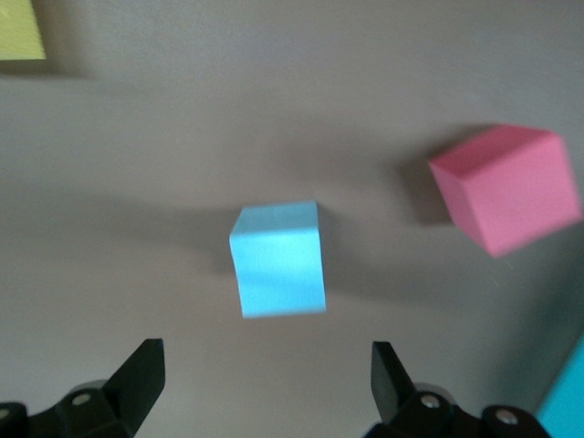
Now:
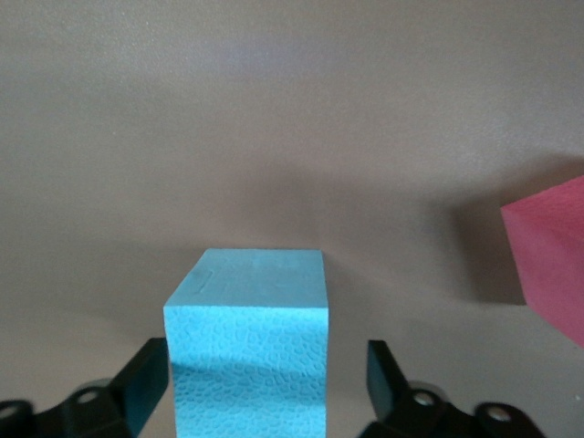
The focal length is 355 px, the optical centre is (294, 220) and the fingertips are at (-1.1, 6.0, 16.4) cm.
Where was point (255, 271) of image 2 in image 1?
[275, 217]
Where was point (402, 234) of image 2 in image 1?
[368, 185]
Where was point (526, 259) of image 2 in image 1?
[449, 197]
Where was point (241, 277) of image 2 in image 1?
[268, 221]
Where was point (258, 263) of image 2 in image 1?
[277, 213]
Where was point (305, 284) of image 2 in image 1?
[306, 221]
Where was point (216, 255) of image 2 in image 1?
[250, 211]
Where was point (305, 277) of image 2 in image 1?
[306, 218]
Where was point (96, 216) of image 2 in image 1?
[169, 192]
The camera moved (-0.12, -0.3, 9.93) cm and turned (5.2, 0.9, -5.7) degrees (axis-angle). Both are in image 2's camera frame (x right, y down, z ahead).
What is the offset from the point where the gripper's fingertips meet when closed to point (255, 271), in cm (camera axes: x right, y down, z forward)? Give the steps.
In image 1: (275, 217)
Lens distortion: small
Corrected for the turn = (275, 217) rotated by (-5.2, -0.9, 5.7) degrees = (268, 247)
Disparity in y = 247 - 271 = -24 px
Pixels from centre = 247 - 220 = 27 px
Depth = (focal length · move down - pixels from centre · move ahead) / disparity = (355 · (-0.3) - 27 · 9.93) / (-24) = (-106.5 - 268.11) / (-24) = -374.61 / (-24) = 15.6 cm
Right of the camera = (x - centre x) · depth / focal length = (255 - 294) · 15.6 / 355 = -1.7 cm
Down from the camera = (y - centre y) · depth / focal length = (271 - 220) · 15.6 / 355 = 2.2 cm
Offset = (right, down, depth) - fingertips = (-1.7, 2.2, 15.6) - (-1.1, 6.0, 16.4) = (-0.6, -3.8, -0.8) cm
Would the fingertips close on that exact spot? no
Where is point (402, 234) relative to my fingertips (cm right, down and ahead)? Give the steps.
In image 1: (368, 185)
Lens distortion: small
Corrected for the turn = (368, 185) rotated by (-5.2, -0.9, 5.7) degrees = (363, 225)
Disparity in x = 363 - 402 = -39 px
Pixels from centre = 363 - 294 = 69 px
Depth = (focal length · move right - pixels from centre · move ahead) / disparity = (355 · (-0.12) - 69 · 9.93) / (-39) = (-42.6 - 685.17) / (-39) = -727.77 / (-39) = 18.7 cm
Right of the camera = (x - centre x) · depth / focal length = (402 - 294) · 18.7 / 355 = 5.7 cm
Down from the camera = (y - centre y) · depth / focal length = (234 - 220) · 18.7 / 355 = 0.7 cm
Offset = (right, down, depth) - fingertips = (5.7, 0.7, 18.7) - (-1.1, 6.0, 16.4) = (6.8, -5.3, 2.3) cm
Would the fingertips close on that exact spot? no
